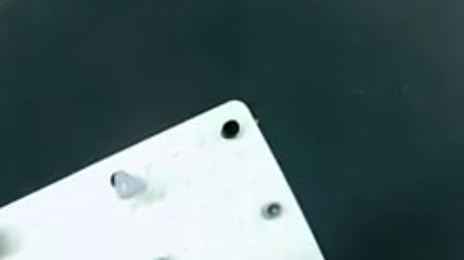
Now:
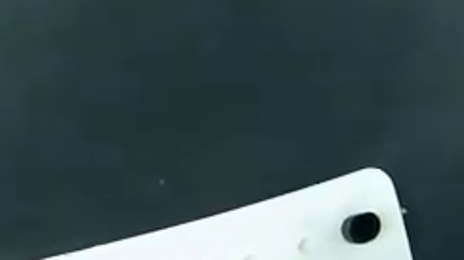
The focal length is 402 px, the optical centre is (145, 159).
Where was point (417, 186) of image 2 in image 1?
[264, 103]
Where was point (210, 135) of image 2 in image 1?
[140, 99]
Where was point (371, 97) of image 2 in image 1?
[227, 64]
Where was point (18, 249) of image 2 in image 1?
[39, 183]
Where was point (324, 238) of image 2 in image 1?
[210, 138]
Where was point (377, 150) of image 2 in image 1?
[234, 91]
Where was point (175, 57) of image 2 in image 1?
[115, 61]
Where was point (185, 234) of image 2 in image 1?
[136, 148]
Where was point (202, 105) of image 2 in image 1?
[133, 84]
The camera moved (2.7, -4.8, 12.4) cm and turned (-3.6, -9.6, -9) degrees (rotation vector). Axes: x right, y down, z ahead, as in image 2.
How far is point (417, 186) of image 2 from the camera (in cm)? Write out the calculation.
In image 1: (264, 103)
Lens distortion: too large to triangulate
Depth by eye ≈ 13.3 cm
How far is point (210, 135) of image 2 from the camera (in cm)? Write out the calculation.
In image 1: (140, 99)
Lens distortion: small
Without the rotation = (140, 99) rotated by (3.6, 9.6, 9) degrees = (220, 77)
Shift in y = 77 − 135 = -58 px
Pixels from centre = 77 − 159 = -82 px
Depth = (focal length × move down − pixels from centre × move ahead) ÷ shift = (402 × (-4.8) − (-82) × 12.4) ÷ (-58) = (-1929.6 − (-1016.8)) ÷ (-58) = -912.8 ÷ (-58) = 15.7 cm
